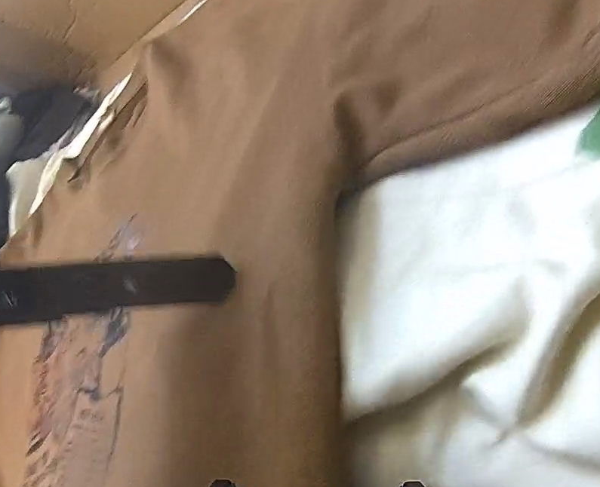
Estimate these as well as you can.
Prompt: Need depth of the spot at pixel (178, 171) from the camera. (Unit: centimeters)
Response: Depth: 33.4 centimeters.

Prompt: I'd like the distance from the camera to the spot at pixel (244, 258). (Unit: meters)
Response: Somewhere near 0.229 meters.

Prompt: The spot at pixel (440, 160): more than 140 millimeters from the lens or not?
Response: yes

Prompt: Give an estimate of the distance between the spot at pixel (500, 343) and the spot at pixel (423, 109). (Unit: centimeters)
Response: Approximately 9.4 centimeters.

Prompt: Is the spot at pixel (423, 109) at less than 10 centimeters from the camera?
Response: no

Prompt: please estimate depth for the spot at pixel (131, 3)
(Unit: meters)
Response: Looks like 0.632 meters.

